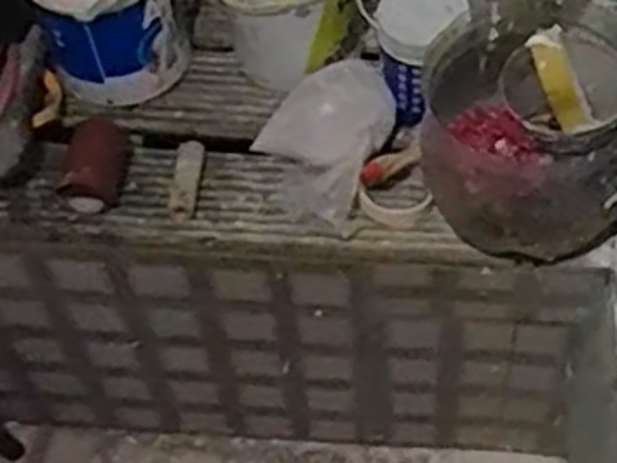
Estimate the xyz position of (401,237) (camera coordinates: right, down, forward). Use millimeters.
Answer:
(106, 7, 1182)

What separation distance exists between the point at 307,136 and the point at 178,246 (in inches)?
7.61

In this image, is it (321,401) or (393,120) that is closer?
(393,120)

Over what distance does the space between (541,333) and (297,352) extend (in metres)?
0.314

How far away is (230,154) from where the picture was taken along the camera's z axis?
1.251 metres

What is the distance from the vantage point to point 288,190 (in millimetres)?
1210

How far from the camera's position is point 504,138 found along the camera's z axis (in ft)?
3.506

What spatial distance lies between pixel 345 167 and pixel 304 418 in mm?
480

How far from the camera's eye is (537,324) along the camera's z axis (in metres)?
1.233

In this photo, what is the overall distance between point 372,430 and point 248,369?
0.728 feet

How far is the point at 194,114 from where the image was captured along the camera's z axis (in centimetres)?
130.9

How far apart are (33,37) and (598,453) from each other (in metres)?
0.967

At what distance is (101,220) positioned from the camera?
1.193 metres

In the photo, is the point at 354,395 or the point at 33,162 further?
the point at 354,395

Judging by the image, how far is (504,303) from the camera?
1218 millimetres

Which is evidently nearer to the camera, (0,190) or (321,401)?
(0,190)

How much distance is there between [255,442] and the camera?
1.559 metres

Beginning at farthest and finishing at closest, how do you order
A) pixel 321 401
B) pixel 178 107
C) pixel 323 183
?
1. pixel 321 401
2. pixel 178 107
3. pixel 323 183

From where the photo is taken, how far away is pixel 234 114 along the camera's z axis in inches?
51.87

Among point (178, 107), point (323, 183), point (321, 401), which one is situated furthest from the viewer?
point (321, 401)

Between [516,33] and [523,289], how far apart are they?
0.292 m

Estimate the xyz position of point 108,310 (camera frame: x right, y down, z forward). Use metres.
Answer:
(-0.236, 0.094, 1.267)

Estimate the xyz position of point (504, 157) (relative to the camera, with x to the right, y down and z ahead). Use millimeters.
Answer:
(203, -76, 1060)
